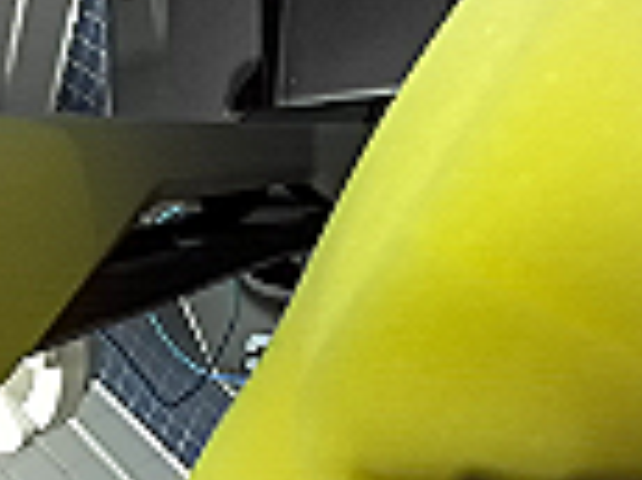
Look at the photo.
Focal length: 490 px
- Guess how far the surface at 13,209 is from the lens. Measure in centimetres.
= 12.8
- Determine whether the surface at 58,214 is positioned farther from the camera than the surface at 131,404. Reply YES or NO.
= NO
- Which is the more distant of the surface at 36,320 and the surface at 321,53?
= surface at 321,53
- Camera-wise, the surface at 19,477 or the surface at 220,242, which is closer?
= surface at 220,242
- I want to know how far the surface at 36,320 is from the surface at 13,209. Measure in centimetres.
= 3.4
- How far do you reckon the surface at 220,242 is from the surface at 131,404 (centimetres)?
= 101.8
